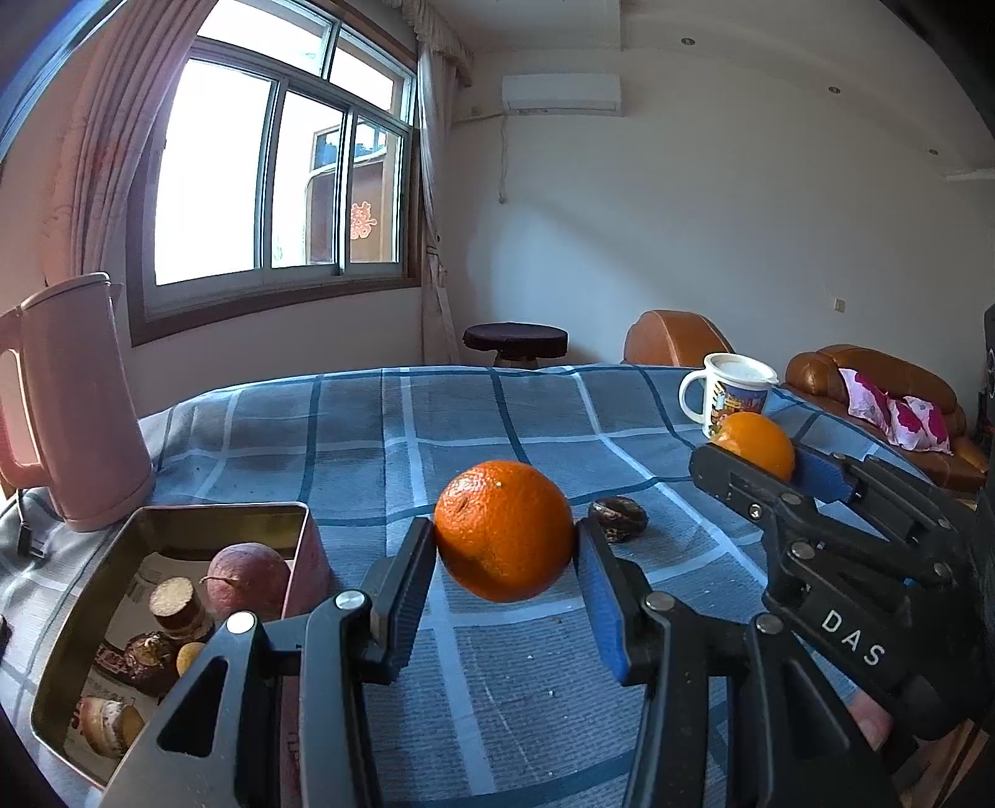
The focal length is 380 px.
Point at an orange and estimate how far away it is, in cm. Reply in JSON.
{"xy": [502, 517], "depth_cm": 10.7}
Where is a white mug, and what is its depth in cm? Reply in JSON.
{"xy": [737, 383], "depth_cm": 37.5}
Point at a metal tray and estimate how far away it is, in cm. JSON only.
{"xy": [288, 534], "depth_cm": 21.3}
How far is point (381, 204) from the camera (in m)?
1.98
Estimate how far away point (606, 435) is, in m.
0.43
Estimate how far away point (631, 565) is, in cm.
9.2
